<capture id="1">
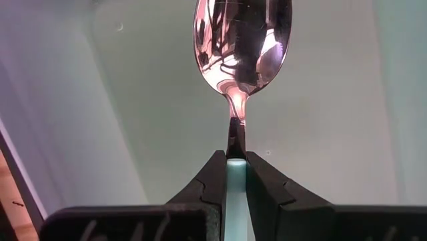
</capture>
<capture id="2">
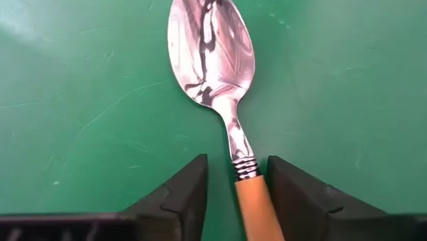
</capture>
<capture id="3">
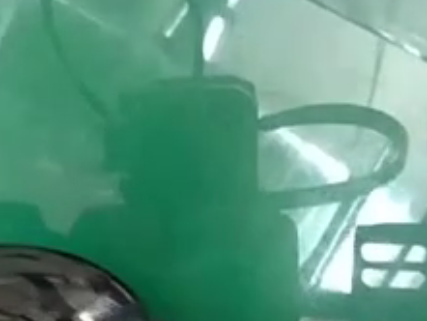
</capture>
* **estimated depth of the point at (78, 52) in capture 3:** 11.6 cm
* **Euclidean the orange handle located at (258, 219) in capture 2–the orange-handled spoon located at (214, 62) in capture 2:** 6.8 cm
